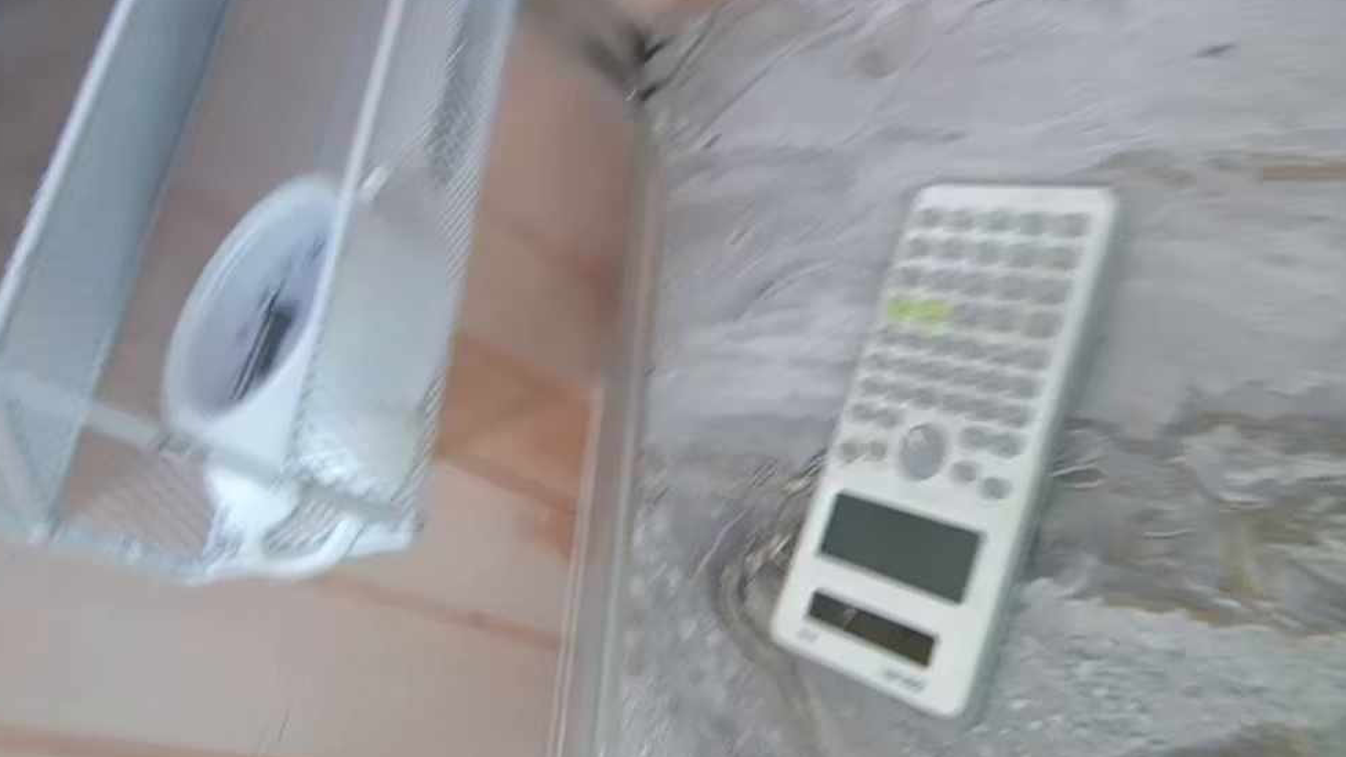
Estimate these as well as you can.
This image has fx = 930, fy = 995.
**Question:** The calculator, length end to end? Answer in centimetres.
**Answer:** about 16.4 cm

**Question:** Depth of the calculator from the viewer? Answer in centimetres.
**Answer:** about 29.4 cm

